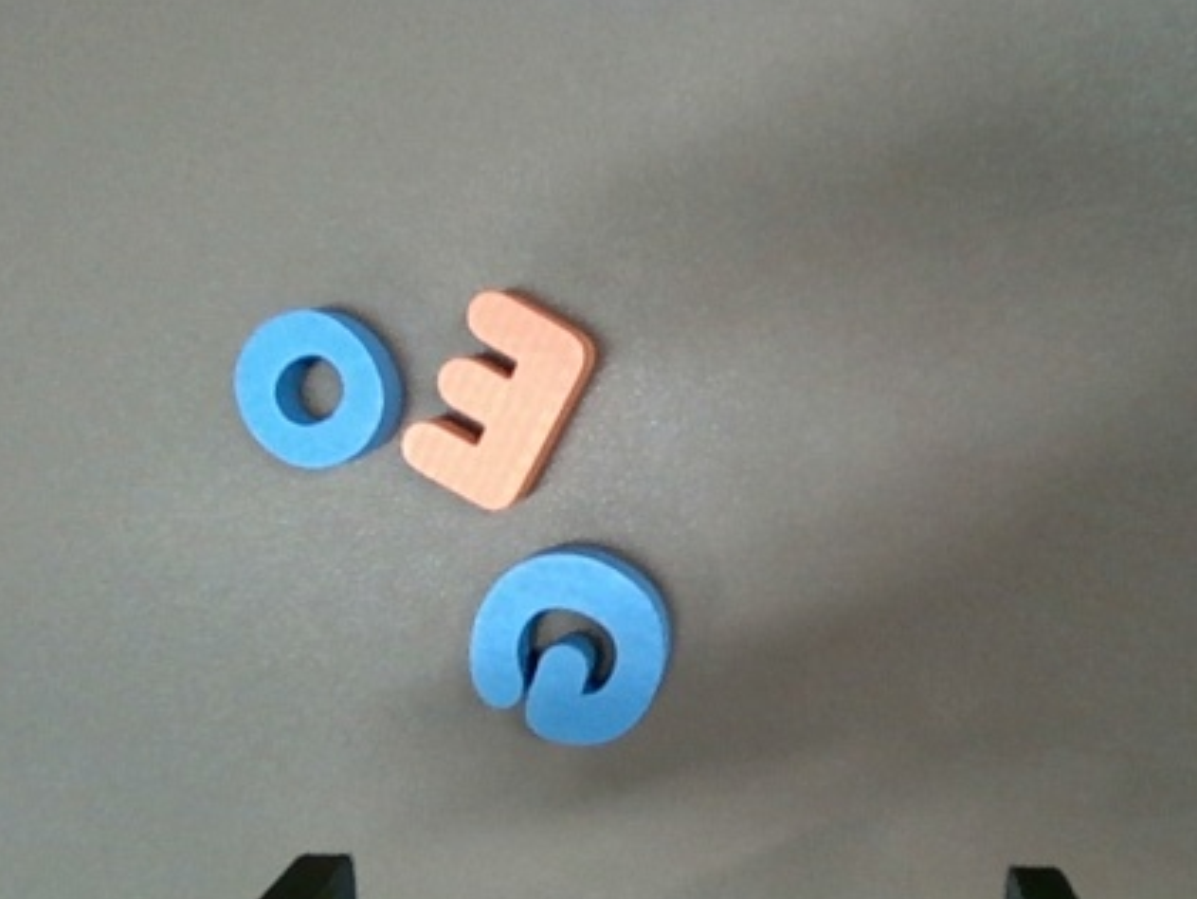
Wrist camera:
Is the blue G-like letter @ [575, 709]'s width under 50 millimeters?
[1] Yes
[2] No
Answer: [1]
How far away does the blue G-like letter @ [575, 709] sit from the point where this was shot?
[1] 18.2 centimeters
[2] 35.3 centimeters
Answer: [1]
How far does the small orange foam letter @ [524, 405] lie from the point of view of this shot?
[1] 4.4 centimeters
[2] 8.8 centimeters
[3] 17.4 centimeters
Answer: [3]
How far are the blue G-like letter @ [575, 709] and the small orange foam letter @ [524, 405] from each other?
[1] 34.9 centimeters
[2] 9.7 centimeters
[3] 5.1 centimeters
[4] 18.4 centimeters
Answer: [3]
